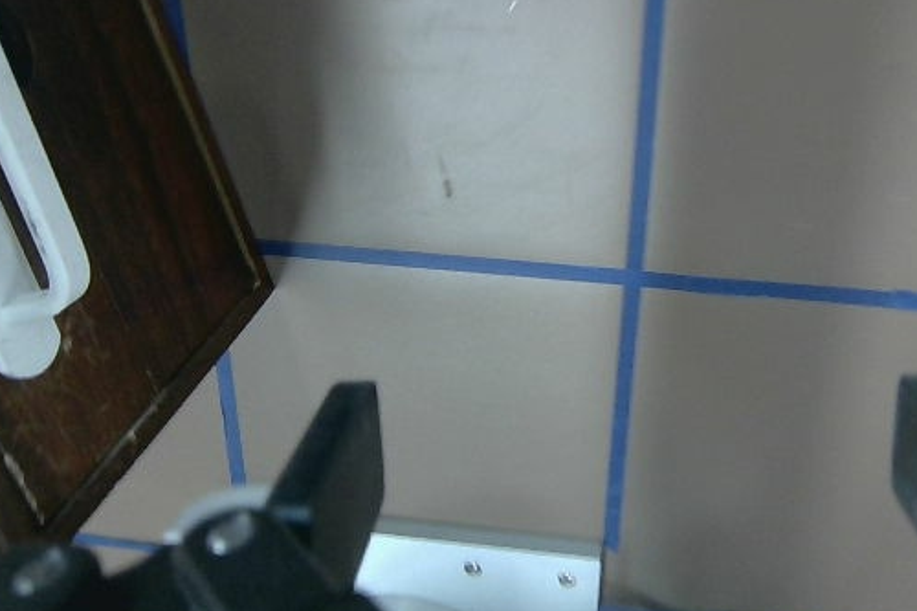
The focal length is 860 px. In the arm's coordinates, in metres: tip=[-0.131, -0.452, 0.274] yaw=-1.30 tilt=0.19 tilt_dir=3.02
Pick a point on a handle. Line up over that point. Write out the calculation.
Handle: at (15, 312)
Going straight down, the gripper lands at: (652, 56)
Offset right in the picture ≈ -0.215 m
Offset up in the picture ≈ -0.049 m
Picture right, in the arm's axes = (cos(yaw), sin(yaw)) = (cos(-1.30), sin(-1.30)) = (0.267, -0.964)
Picture up, in the arm's axes = (-sin(yaw), cos(yaw)) = (0.964, 0.267)
Move = offset right × picture right + offset up × picture up = -0.215 × (0.267, -0.964) + (-0.049) × (0.964, 0.267) = (-0.105, 0.194) m
New position = tip + move = (-0.131, -0.452) + (-0.105, 0.194) = (-0.236, -0.258) m
Distance to move = √((-0.105)² + 0.194²) = 0.221 m
Lined up before the move (within 0.02 m)? 0.221 ≥ 0.02, so no
